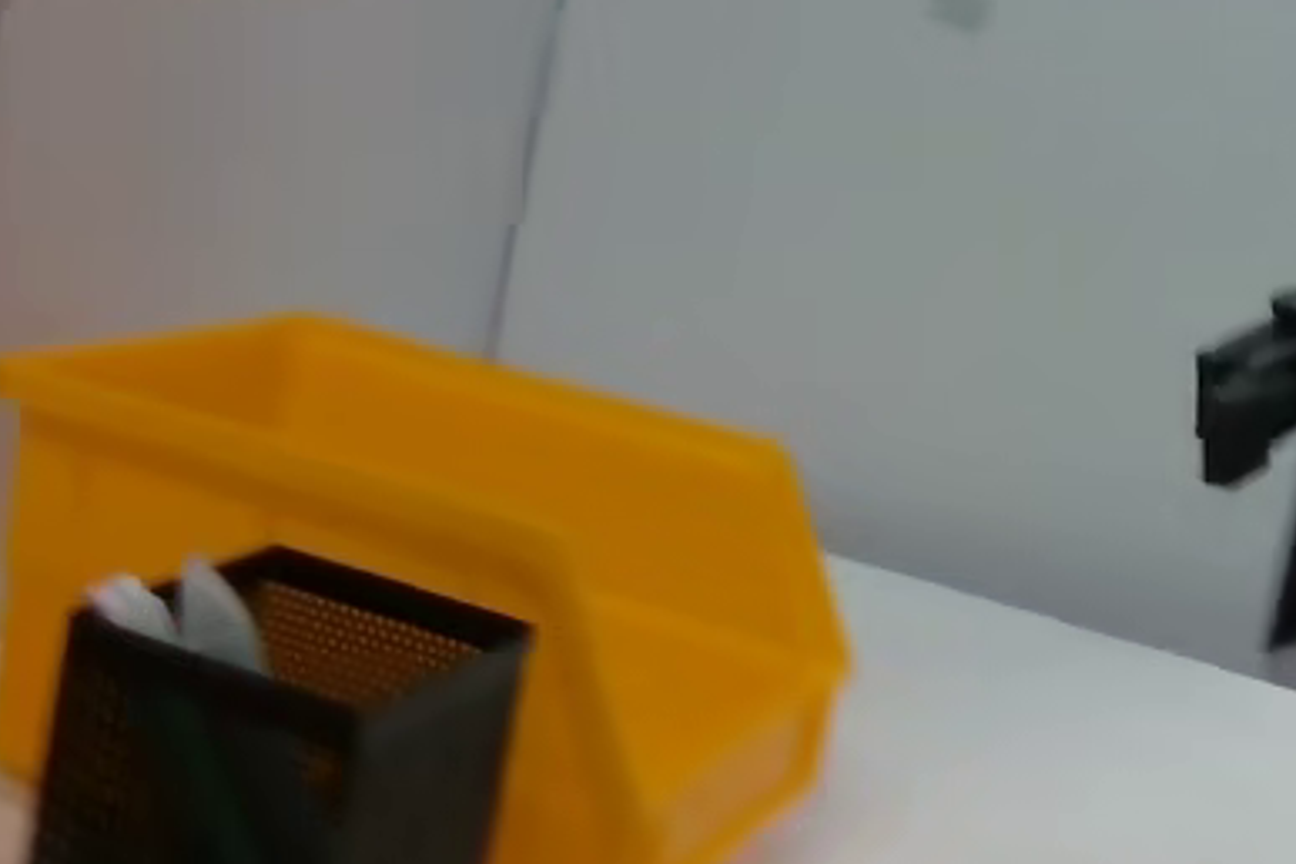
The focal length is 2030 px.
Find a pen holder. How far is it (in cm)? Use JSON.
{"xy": [289, 822], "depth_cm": 40.1}
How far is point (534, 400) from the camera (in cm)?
64.4
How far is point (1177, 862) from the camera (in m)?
0.68
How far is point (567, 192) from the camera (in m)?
1.00
